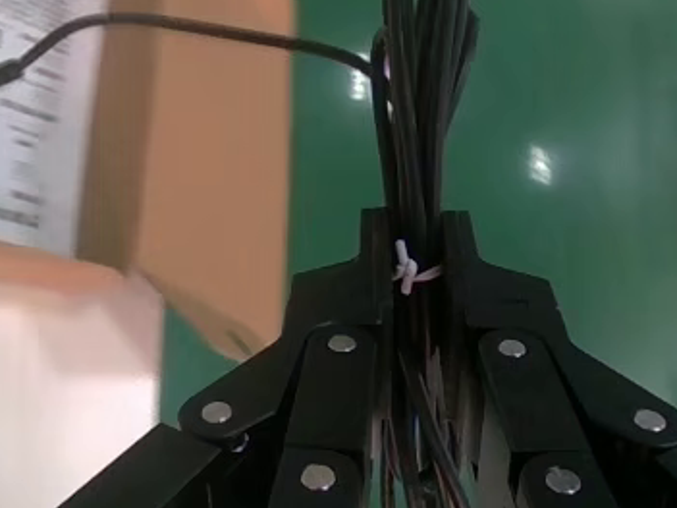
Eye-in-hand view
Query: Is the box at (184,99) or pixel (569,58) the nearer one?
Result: the box at (184,99)
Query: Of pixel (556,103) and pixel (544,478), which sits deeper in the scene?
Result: pixel (556,103)
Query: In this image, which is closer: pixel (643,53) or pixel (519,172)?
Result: pixel (519,172)
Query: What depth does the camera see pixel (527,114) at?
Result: 1.94 m
